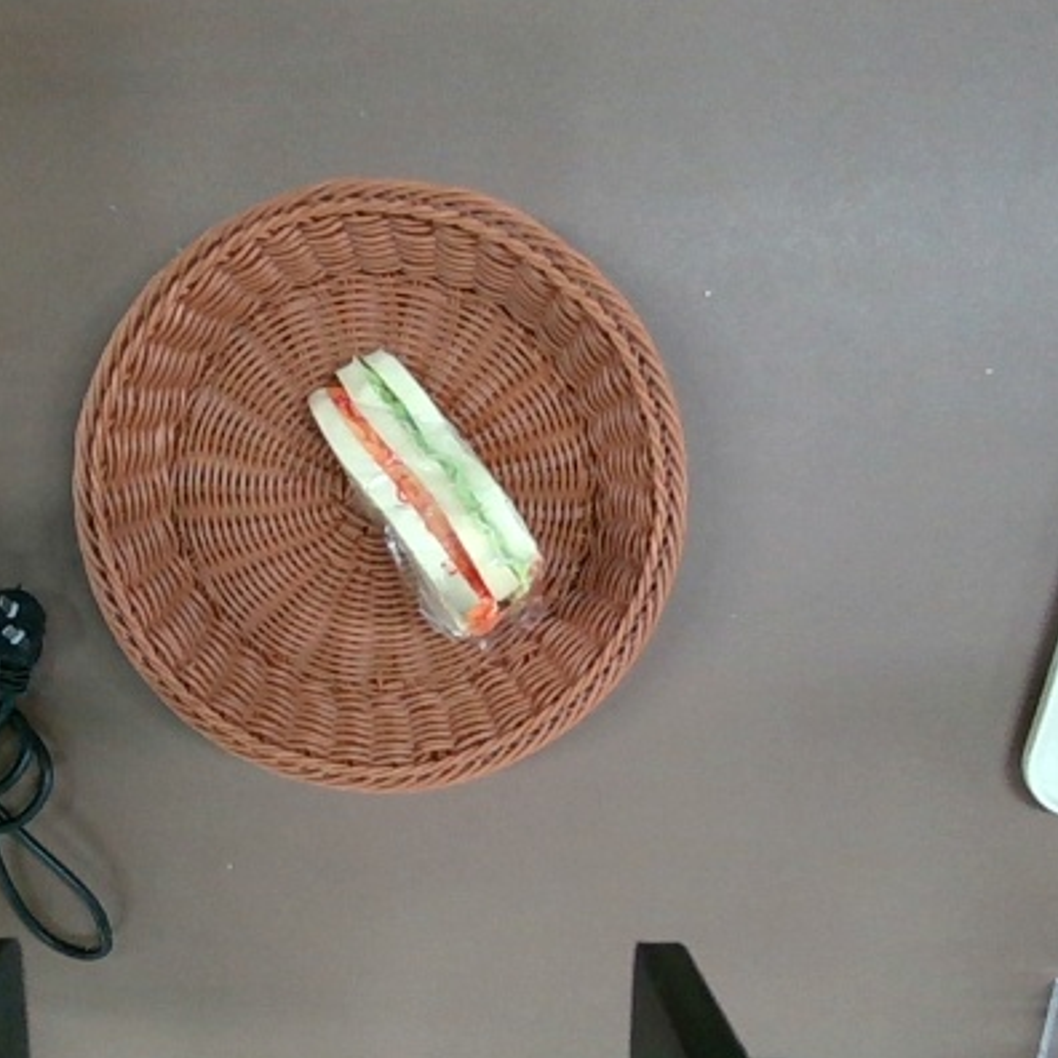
Query: Holding which one near the lens would let the robot see less of the scene, the sandwich or the basket @ 249,586?
Result: the basket
Query: Would a sleeve tailored to the basket @ 249,586 be too loose on the sandwich?
Result: yes
